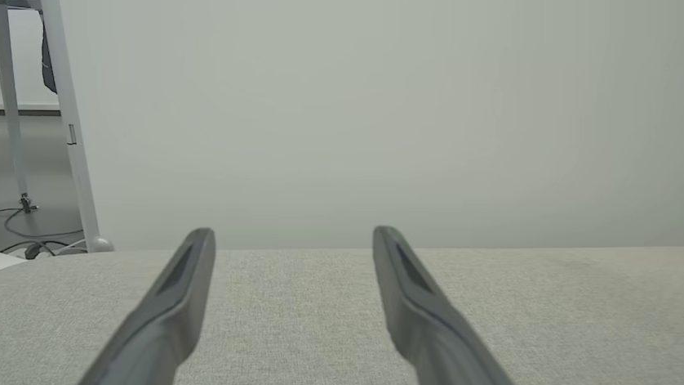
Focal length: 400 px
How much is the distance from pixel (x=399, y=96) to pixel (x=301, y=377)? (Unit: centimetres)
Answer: 47.2 centimetres
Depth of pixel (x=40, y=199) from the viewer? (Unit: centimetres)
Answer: 121.6 centimetres
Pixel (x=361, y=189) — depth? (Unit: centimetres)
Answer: 67.8 centimetres
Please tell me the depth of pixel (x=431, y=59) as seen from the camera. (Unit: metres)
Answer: 0.631 metres
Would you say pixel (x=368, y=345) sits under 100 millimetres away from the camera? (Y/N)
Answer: N
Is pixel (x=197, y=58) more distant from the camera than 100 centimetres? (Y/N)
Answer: N
